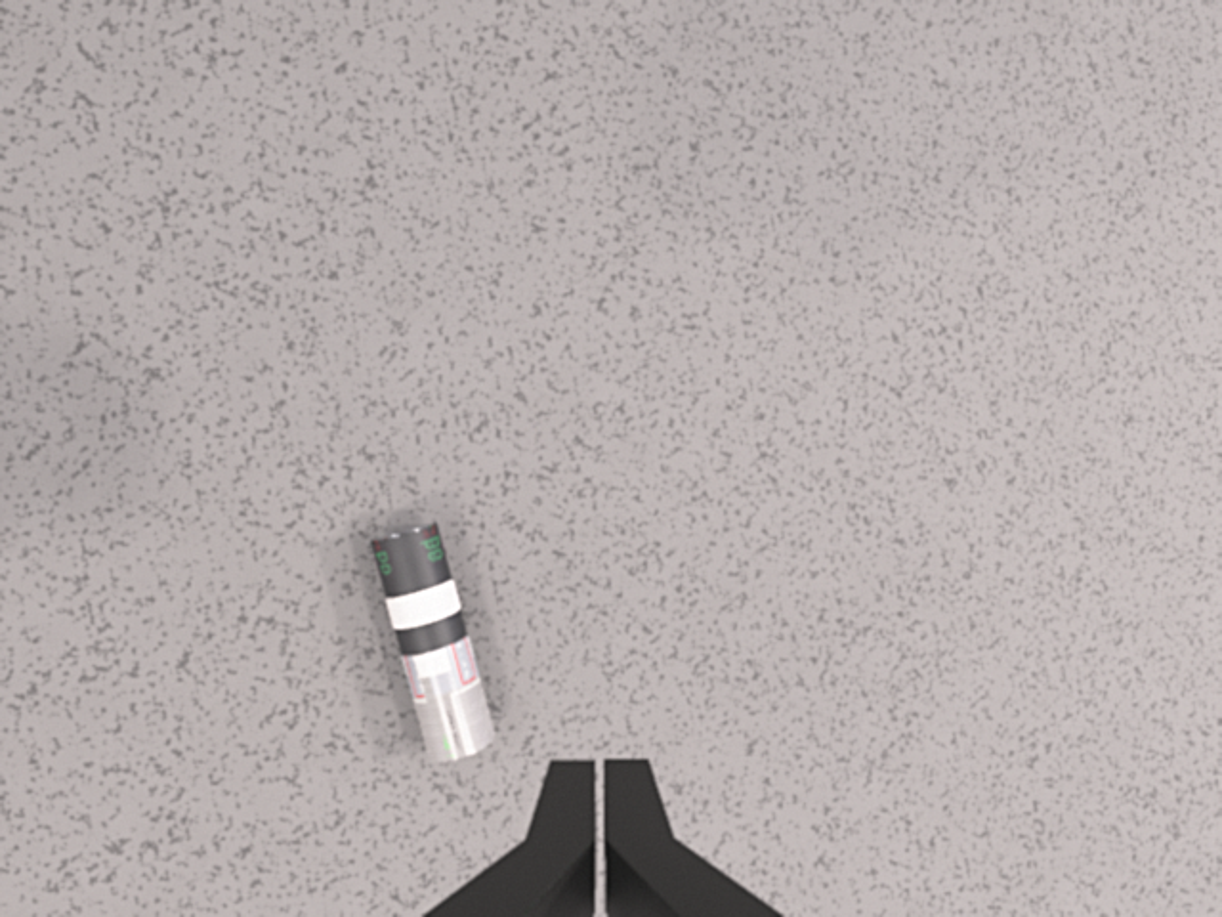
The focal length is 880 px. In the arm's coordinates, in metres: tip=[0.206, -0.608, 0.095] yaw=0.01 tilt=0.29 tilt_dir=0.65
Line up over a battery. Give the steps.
Battery: at (434, 642)
Spot straight below the gripper: (480, 614)
Error right in the image: about -0.015 m
Error up in the image: about -0.005 m
Image right, in the arm's axes = (cos(yaw), sin(yaw)) = (cos(0.01), sin(0.01)) = (1.000, 0.010)
Image up, in the arm's axes = (-sin(yaw), cos(yaw)) = (-0.010, 1.000)
Move = error right * image right + error up * image up = -0.015 * (1.000, 0.010) + (-0.005) * (-0.010, 1.000) = (-0.015, -0.005) m
New position = tip + move = (0.206, -0.608) + (-0.015, -0.005) = (0.191, -0.613) m
Distance to move = sqrt((-0.015)^2 + (-0.005)^2) = 0.016 m
Lined up already (within 0.02 m)? 0.016 < 0.02, so yes
